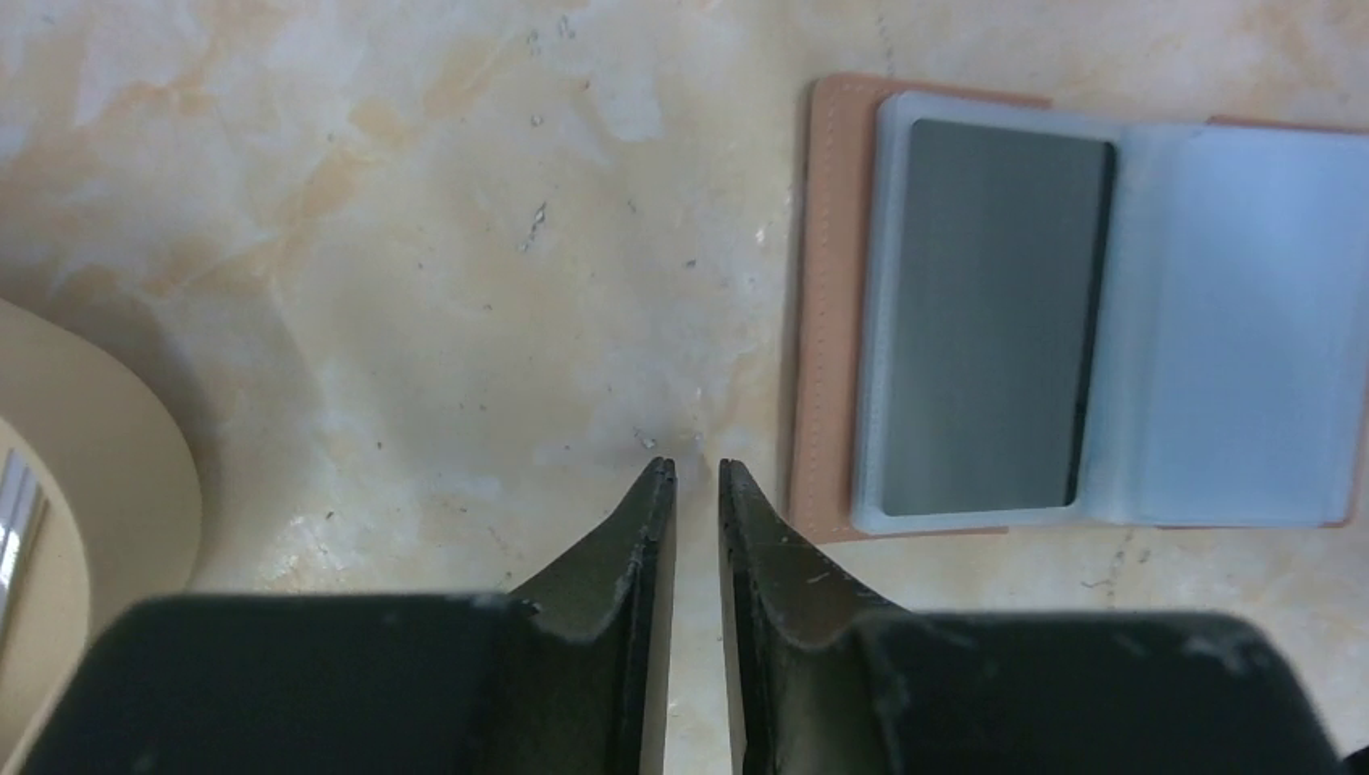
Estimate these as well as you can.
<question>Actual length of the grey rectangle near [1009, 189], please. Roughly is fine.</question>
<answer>The object referred to as the grey rectangle near [1009, 189] is roughly 8cm long.</answer>
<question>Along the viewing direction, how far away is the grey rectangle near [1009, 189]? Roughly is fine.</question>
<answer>From the viewpoint of this photo, the grey rectangle near [1009, 189] is 15cm away.</answer>
